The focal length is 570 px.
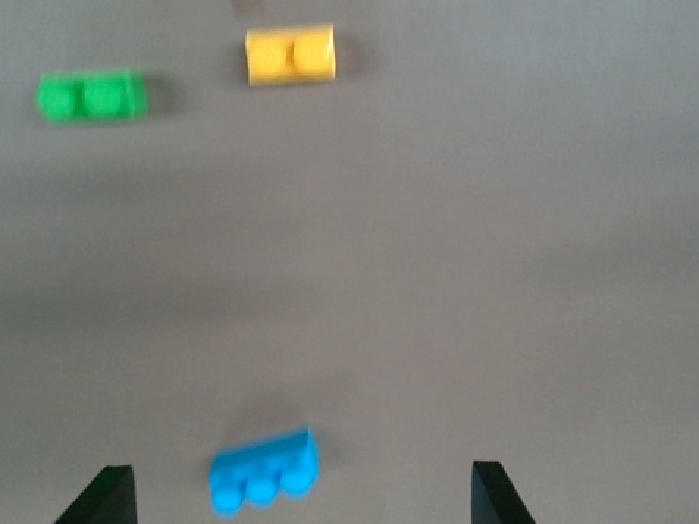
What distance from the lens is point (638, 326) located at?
0.525 metres

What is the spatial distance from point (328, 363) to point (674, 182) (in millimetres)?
339

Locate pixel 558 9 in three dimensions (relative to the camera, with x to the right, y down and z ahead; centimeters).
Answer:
(16.2, -19.5, 43.8)

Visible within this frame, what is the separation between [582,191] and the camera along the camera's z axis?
483 millimetres

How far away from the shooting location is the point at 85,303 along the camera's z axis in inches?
19.27

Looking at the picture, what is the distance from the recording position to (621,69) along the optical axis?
0.455 metres

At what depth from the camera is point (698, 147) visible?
1.564 feet

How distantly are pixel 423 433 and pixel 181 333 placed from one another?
0.247m

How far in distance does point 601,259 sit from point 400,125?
0.215 m

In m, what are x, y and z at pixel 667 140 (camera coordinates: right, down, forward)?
(0.265, -0.102, 0.473)

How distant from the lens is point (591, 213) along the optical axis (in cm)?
49.0

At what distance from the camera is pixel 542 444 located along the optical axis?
56.0cm

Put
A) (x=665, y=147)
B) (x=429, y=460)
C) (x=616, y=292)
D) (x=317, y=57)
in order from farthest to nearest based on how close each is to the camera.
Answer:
(x=429, y=460) → (x=616, y=292) → (x=665, y=147) → (x=317, y=57)

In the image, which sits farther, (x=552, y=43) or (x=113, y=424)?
(x=113, y=424)

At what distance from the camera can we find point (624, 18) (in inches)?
17.43

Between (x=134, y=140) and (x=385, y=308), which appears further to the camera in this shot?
(x=385, y=308)

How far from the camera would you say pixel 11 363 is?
502mm

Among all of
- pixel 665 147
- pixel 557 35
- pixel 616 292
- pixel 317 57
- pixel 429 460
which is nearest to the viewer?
pixel 317 57

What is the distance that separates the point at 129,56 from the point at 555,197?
14.26 inches

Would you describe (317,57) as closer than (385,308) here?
Yes

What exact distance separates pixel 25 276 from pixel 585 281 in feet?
1.598

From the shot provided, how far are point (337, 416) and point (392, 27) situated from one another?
34.5 cm

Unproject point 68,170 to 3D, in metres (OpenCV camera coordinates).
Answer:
(-0.227, -0.074, 0.454)
